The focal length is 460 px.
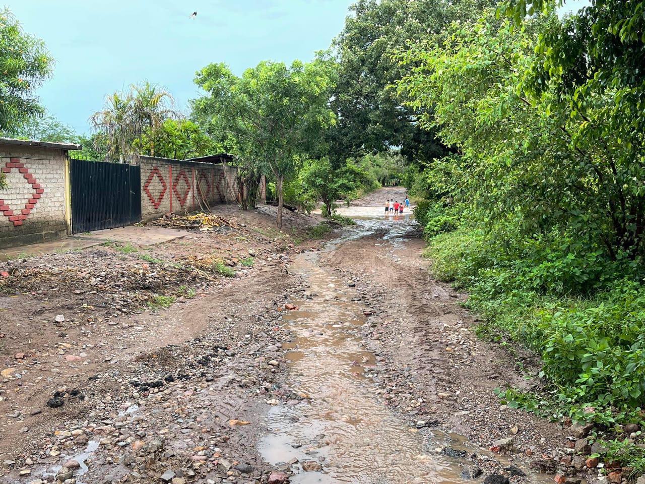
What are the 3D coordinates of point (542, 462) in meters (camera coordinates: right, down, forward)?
(1.98, 1.97, 4.15)

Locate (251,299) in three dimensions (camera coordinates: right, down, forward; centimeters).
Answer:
(-146, 118, 954)

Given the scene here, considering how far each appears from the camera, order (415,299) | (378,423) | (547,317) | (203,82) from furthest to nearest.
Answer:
(203,82), (415,299), (547,317), (378,423)

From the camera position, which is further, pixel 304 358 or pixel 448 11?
pixel 448 11

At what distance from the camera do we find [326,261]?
15.2 meters

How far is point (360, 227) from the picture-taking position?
28344 millimetres

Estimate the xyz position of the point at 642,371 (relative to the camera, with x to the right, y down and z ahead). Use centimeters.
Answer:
(294, 119, 424)

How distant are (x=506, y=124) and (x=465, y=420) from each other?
5.43 meters

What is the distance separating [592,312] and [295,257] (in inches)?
442

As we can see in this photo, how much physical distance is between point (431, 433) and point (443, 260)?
7.34 metres

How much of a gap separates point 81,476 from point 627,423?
188 inches

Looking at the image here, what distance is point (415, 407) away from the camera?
531 centimetres

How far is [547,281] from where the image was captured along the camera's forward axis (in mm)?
7520

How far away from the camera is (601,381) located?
183 inches

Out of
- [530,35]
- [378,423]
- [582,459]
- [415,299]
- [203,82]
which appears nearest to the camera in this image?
[582,459]

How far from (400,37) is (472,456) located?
17.4 m

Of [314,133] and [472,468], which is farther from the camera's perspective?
[314,133]

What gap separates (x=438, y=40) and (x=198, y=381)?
1645cm

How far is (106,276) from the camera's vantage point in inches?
350

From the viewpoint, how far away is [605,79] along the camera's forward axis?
4852 millimetres

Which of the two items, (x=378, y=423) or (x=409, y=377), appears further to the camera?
(x=409, y=377)

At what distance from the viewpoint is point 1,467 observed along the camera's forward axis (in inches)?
153

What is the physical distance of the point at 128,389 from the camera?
5438mm
